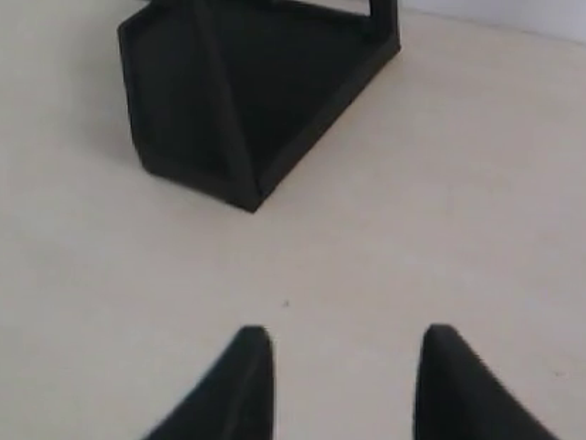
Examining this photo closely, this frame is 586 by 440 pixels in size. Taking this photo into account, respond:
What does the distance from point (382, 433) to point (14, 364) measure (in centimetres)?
22.3

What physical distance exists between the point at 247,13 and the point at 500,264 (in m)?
0.39

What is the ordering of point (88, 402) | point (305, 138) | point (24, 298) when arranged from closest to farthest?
point (88, 402) < point (24, 298) < point (305, 138)

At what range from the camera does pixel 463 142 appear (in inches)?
20.34

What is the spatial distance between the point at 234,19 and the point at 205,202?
25.1 cm

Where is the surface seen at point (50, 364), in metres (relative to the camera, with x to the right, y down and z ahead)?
(-0.141, 0.084, 0.431)

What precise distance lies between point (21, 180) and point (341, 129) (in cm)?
25.0

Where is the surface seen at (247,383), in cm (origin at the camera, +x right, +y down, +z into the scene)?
(-0.6, 2.2, 9.5)

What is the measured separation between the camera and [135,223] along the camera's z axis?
0.51 m

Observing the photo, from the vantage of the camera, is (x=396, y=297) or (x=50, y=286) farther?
(x=50, y=286)

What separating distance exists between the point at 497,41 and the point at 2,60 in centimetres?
47.8

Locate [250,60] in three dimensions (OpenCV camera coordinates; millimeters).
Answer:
(-38, -142, 623)

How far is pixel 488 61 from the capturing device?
587 mm

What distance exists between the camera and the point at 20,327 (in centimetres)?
45.6

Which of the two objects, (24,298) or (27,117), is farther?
(27,117)

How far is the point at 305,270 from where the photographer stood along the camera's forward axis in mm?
451

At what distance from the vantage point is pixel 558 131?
50.9 cm

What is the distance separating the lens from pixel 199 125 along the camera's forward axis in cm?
56.0

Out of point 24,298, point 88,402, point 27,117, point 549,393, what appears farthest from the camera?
point 27,117

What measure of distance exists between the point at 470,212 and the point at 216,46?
19.8cm

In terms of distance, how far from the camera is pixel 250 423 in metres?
0.09

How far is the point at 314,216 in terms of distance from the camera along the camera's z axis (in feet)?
1.59

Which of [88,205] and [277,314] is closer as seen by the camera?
[277,314]
